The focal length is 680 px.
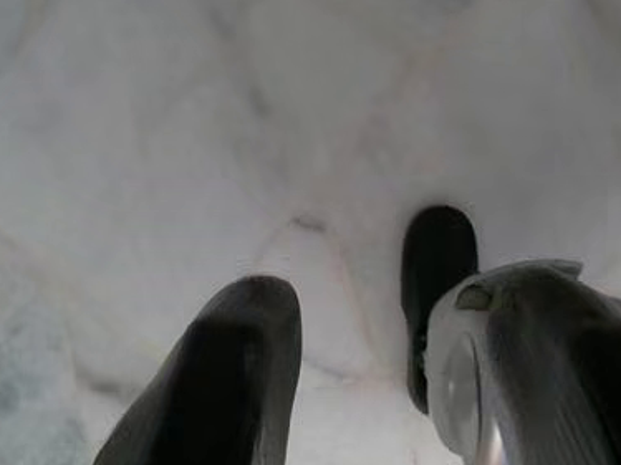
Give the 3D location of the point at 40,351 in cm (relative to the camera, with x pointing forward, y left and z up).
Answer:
(68.3, 26.8, -11.9)

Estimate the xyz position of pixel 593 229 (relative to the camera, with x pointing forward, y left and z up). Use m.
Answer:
(0.618, -0.265, 0.003)

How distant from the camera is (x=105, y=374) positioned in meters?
0.675

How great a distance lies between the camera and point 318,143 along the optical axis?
0.639m

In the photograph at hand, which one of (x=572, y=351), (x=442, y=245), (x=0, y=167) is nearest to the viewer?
(x=572, y=351)

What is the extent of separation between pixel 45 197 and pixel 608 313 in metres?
0.662

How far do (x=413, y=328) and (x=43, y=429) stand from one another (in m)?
0.385

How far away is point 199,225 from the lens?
0.656 m

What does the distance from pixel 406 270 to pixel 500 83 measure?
194mm

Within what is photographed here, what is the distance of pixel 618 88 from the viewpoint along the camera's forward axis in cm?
61.2

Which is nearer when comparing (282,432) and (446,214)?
(282,432)

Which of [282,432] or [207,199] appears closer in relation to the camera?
[282,432]

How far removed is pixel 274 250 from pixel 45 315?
238 millimetres

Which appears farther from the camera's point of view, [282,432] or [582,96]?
[582,96]

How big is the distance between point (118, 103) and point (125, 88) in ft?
0.051

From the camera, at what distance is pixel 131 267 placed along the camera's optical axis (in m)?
0.666

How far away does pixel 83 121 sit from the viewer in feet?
2.178

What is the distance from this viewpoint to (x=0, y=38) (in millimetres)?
672

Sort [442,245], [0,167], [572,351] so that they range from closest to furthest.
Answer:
1. [572,351]
2. [442,245]
3. [0,167]

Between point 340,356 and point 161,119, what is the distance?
0.930 ft

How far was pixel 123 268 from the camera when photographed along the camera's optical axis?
0.667 metres

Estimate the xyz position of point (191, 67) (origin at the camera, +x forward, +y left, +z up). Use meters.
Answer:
(0.650, 0.112, 0.156)

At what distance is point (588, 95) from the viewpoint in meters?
0.614
